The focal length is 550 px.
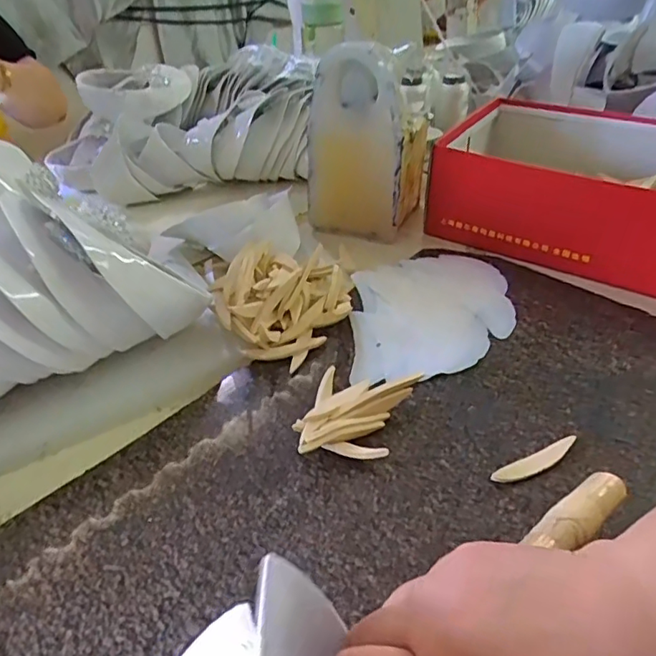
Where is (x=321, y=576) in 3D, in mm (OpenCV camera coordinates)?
(-4, 143, 317)

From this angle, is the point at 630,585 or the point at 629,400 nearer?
the point at 630,585

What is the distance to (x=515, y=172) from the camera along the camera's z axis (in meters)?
0.540

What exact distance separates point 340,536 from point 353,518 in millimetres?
14

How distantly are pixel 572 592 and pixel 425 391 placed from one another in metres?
0.233

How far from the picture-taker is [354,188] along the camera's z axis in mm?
631

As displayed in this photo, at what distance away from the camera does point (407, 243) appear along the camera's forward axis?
2.112 feet

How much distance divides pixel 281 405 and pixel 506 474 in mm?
169

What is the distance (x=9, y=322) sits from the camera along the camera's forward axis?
360 mm

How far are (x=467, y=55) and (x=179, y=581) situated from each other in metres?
1.272

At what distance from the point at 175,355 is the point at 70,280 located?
10.9cm

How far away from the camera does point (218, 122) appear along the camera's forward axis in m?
0.755

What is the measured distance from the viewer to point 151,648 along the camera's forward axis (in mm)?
289

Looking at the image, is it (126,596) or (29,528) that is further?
(29,528)

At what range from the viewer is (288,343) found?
1.544 feet

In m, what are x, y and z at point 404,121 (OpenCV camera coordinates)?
(0.082, -0.221, 0.587)

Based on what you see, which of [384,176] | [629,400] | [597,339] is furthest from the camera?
[384,176]

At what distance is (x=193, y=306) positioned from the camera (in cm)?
44.9

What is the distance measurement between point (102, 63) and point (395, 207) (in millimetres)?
2006

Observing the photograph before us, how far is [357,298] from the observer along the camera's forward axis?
1.747ft

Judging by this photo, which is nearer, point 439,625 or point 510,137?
point 439,625

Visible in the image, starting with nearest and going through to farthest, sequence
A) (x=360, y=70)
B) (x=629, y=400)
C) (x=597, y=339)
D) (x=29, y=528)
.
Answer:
1. (x=29, y=528)
2. (x=629, y=400)
3. (x=597, y=339)
4. (x=360, y=70)

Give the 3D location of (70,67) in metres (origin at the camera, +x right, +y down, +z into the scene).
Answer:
(-0.977, -0.988, 2.083)
